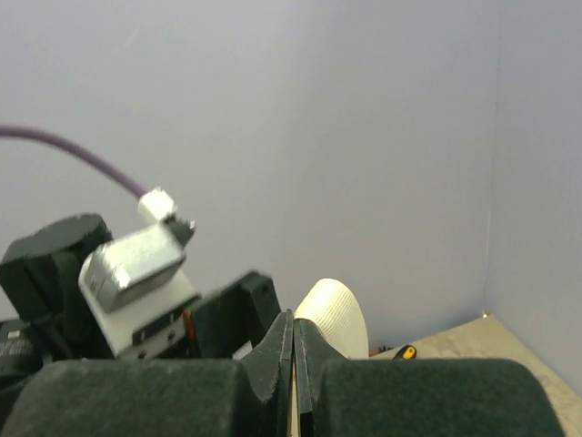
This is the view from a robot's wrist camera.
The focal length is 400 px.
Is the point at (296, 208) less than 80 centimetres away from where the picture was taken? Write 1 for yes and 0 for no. 1
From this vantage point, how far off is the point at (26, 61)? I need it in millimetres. 432 millimetres.
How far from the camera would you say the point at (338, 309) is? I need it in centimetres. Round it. 15 centimetres.
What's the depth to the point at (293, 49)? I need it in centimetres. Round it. 49 centimetres.
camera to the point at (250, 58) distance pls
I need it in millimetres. 480 millimetres.
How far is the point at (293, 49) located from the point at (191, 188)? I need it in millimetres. 221 millimetres.
